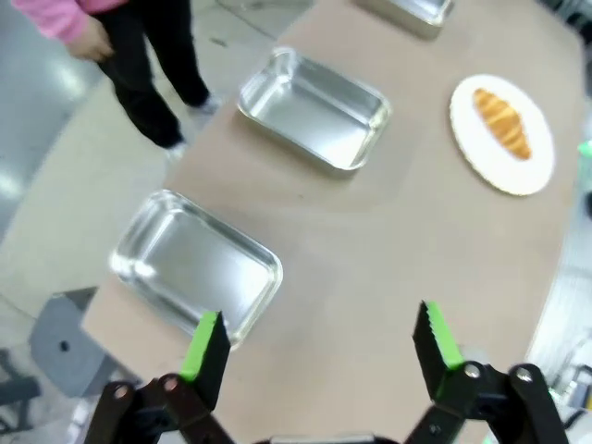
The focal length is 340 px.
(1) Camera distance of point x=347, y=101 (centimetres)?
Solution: around 45.5 cm
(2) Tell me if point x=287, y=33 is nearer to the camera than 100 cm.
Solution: yes
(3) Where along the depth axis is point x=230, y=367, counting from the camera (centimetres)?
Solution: around 38.8 cm
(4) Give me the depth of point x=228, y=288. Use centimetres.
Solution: around 40.8 cm
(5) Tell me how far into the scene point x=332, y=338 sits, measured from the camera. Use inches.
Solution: around 15.9 in
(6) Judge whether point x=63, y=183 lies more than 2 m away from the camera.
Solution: no
